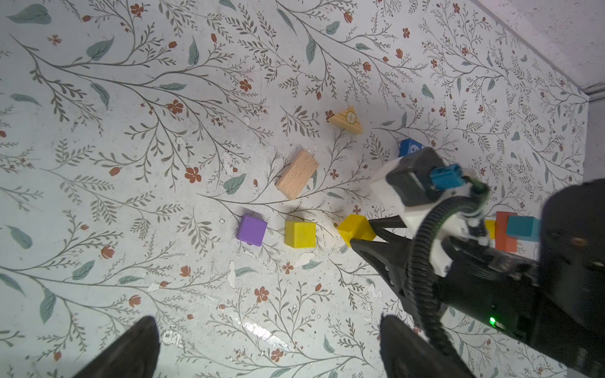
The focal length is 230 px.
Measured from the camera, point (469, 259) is 212 mm away.
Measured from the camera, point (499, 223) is 428 mm away.
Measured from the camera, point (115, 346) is 67 mm away.
